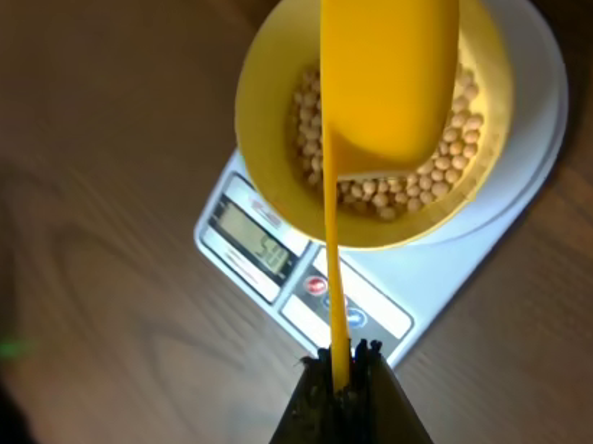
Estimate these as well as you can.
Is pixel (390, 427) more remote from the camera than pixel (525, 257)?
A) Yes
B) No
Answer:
B
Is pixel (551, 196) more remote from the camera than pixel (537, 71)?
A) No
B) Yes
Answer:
B
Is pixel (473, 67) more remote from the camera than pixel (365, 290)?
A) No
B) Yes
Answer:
A
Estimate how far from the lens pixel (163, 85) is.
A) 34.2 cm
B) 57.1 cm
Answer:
A
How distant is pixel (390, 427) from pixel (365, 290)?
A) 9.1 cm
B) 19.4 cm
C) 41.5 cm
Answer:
B
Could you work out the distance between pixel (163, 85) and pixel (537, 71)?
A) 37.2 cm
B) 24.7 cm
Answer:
B
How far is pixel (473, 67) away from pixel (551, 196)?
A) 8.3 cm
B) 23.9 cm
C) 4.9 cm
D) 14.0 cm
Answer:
A
